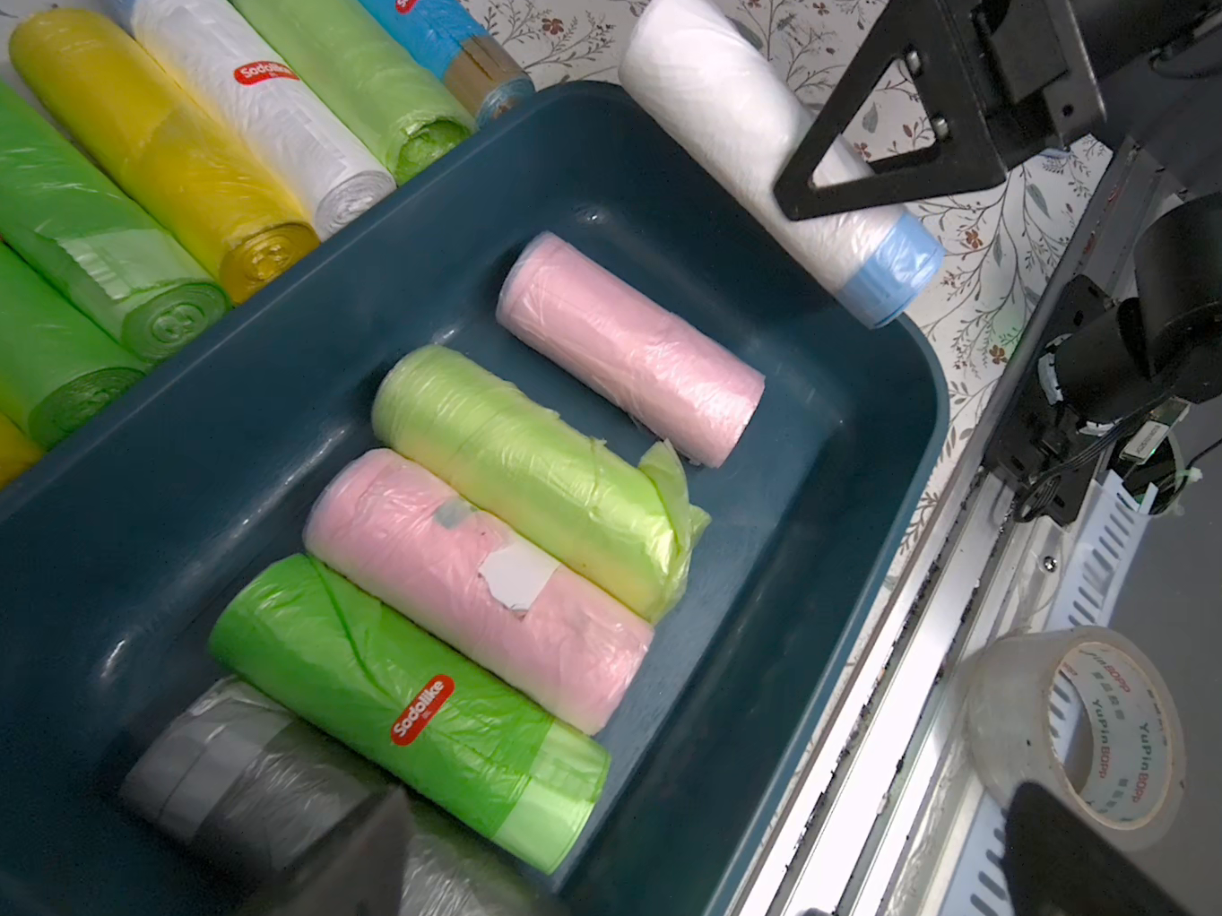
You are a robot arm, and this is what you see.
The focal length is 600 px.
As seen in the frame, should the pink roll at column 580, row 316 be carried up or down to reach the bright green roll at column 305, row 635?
down
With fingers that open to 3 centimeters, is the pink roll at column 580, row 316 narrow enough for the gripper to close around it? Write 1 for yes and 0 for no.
0
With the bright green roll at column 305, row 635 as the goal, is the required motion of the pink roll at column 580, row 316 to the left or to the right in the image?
left
